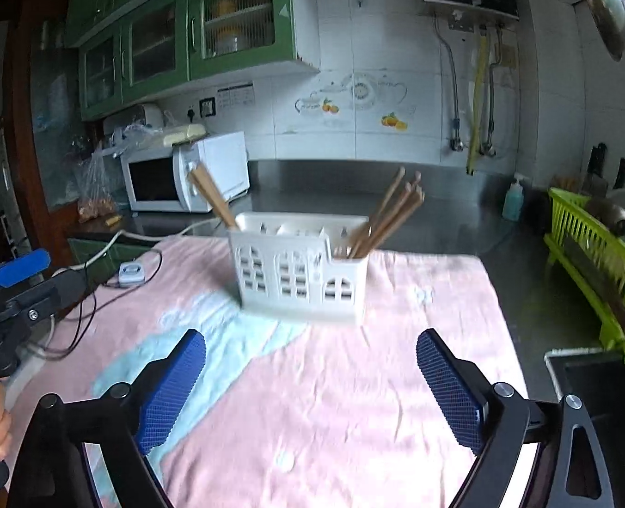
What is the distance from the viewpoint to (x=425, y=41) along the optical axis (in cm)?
76.4

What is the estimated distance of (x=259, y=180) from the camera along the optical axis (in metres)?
1.180

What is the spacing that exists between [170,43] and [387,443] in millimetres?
1196

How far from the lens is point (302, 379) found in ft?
1.059

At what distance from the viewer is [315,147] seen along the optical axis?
107.9cm

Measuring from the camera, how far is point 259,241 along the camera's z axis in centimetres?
36.9

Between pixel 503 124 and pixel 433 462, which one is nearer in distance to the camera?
pixel 433 462

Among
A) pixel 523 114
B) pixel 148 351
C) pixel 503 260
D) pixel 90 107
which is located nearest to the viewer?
pixel 148 351

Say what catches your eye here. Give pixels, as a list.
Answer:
- lime-green dish rack (610, 273)

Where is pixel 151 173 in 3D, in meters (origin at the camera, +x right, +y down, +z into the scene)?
(-0.591, -0.297, 0.901)

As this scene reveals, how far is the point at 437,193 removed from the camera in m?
1.012

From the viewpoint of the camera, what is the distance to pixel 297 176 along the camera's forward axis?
113.0cm

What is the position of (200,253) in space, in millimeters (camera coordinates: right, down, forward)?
(-261, -1, 631)

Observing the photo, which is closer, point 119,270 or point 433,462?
point 433,462

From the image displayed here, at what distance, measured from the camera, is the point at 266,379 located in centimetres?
32.2

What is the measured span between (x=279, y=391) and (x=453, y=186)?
0.983 m

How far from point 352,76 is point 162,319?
998 millimetres

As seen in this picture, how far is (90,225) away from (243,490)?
3.974ft
